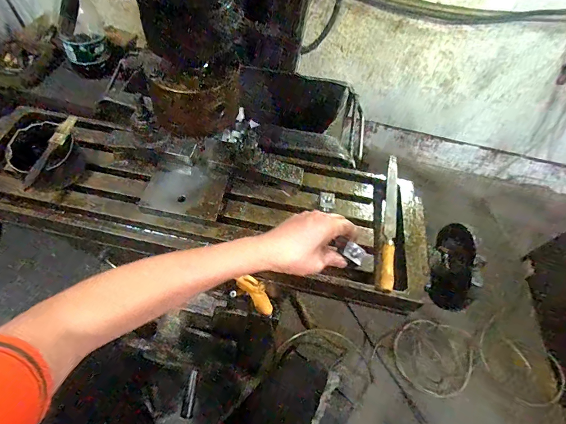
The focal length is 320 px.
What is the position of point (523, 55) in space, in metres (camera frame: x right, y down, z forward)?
(0.981, -0.650, 1.454)

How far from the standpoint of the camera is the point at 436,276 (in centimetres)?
59.5

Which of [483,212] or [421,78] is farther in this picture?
[483,212]

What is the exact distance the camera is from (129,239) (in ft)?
1.64

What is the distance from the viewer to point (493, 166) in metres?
1.89

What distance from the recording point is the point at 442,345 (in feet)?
4.30

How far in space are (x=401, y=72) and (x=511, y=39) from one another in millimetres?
409

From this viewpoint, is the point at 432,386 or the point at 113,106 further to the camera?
the point at 432,386

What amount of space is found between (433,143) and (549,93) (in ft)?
1.62

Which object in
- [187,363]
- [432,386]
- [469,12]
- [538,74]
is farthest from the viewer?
[538,74]

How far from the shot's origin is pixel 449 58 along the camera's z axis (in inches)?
59.81

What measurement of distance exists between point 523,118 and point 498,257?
719 mm

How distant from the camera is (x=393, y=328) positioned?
131.8 centimetres

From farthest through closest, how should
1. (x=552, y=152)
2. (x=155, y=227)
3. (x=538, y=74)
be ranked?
(x=552, y=152)
(x=538, y=74)
(x=155, y=227)

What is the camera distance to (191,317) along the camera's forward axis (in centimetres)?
60.3

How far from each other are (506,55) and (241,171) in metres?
1.49

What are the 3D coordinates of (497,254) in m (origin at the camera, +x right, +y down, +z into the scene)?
(1.140, 0.232, 1.883)

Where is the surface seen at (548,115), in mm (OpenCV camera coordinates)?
(1220, -452, 1652)

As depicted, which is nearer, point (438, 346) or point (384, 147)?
point (438, 346)

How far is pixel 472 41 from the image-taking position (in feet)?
4.78

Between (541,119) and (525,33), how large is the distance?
469 millimetres

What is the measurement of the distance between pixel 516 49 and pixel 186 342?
1.69 m

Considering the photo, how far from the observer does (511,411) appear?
1.28m
